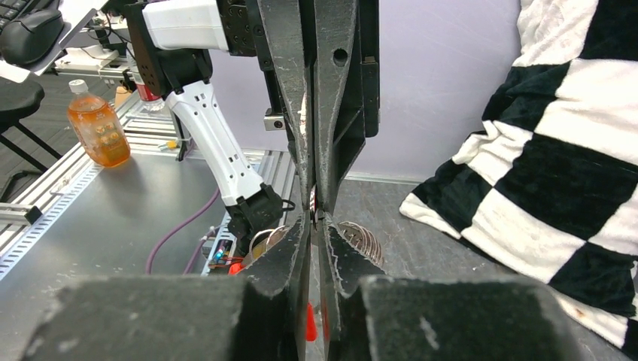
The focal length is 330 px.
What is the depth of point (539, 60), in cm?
56.8
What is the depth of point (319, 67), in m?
0.165
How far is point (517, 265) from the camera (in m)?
0.589
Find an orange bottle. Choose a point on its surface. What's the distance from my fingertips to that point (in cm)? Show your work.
Where the fingertips would meet: pixel (313, 218), depth ≈ 15.0 cm
Orange bottle: pixel (92, 114), depth ≈ 70.0 cm
Ahead = object depth - fingertip depth = 70.0 - 15.0 = 55.0 cm
Right of the fingertips ≈ -48.7 cm
Down from the fingertips ≈ -16.2 cm
Total distance = √(ahead² + right² + down²) = √(55.0² + (-48.7)² + (-16.2)²) = 75.2 cm
